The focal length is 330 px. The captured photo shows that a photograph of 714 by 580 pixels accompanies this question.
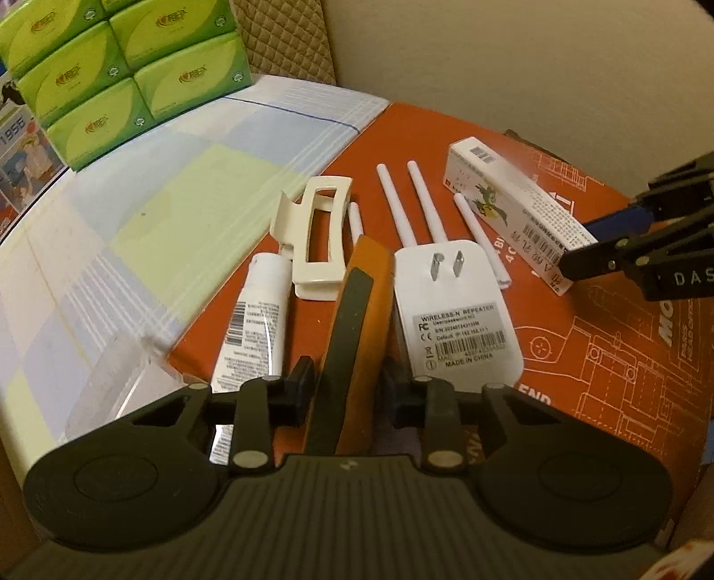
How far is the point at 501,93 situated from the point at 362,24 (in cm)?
38.4

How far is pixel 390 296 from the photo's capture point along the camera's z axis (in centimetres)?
16.2

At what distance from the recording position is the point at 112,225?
25.2cm

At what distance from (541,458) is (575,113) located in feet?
2.707

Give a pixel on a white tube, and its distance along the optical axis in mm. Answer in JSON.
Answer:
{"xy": [256, 325], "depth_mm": 177}

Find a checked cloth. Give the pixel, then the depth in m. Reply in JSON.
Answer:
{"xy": [147, 200], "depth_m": 0.264}

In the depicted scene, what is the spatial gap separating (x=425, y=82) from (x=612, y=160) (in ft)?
1.700

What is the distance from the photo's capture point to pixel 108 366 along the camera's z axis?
0.597 ft

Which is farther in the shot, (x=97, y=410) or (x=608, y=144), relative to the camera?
(x=608, y=144)

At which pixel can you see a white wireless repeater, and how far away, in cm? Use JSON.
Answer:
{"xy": [454, 312], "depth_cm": 16.0}

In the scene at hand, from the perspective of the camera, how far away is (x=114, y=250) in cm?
23.6

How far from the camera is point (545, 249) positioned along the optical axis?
18.2 cm

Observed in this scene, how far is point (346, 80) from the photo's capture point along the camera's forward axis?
82.3cm

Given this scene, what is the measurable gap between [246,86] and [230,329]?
1.082 ft

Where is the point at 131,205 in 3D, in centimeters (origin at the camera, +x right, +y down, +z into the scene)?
(-20.9, -7.5, 26.3)

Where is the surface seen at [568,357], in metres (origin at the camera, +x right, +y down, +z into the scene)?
(0.138, 0.047, 0.172)

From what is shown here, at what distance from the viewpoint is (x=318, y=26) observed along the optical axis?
0.623 meters

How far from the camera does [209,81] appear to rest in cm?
31.8

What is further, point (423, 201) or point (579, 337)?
point (423, 201)

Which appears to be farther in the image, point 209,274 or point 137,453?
point 209,274
